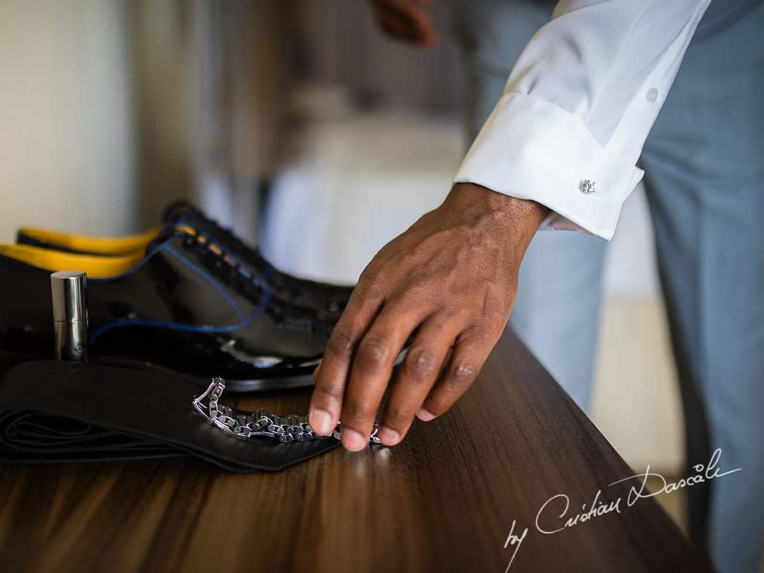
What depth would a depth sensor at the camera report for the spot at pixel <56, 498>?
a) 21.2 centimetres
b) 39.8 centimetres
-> b
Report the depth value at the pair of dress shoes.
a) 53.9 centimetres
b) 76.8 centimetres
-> a
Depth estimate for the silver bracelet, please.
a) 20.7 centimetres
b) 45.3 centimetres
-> b
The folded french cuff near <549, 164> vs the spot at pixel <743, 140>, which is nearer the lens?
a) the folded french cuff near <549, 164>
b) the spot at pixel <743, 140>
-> a
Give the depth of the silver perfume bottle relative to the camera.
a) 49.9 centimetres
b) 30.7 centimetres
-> a
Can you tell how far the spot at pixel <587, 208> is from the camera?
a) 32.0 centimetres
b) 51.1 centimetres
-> b
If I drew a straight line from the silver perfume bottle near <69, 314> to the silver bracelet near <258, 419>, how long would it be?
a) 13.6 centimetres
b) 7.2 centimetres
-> a
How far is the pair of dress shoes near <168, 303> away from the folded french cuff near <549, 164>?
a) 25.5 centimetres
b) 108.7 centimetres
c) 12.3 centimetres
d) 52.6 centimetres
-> a
